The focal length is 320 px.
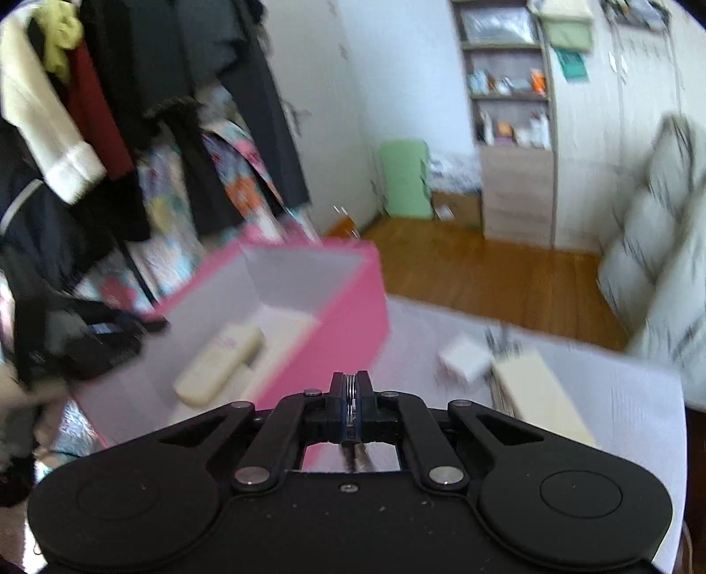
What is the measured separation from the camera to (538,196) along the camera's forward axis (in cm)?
156.5

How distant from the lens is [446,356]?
296 millimetres

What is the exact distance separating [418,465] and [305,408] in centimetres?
4.2

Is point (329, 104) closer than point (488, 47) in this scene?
No

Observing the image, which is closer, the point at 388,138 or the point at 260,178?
the point at 260,178

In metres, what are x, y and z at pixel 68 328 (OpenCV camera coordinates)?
(-0.233, 0.018, 0.202)

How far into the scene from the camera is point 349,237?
5.616ft

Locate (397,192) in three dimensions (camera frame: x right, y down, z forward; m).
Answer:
(0.378, -0.877, 2.404)

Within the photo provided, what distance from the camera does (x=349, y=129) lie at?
2.031 metres

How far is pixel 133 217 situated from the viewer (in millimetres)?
628

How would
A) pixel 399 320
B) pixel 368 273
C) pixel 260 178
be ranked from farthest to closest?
pixel 260 178 → pixel 399 320 → pixel 368 273

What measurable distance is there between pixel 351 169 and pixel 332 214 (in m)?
0.651

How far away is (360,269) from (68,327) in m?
0.267

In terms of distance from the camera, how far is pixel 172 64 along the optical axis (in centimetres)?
64.6

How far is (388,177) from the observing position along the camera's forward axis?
93.32 inches

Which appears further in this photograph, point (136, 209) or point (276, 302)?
point (136, 209)

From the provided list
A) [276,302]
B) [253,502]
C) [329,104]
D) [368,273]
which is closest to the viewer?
[253,502]

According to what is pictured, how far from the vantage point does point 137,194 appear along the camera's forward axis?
60.8cm

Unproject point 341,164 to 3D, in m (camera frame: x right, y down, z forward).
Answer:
(-0.040, -0.941, 2.035)

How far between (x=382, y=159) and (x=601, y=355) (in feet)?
7.727

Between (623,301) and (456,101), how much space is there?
5.495ft

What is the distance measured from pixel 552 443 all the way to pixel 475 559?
3.9 cm

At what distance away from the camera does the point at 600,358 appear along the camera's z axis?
0.857 feet
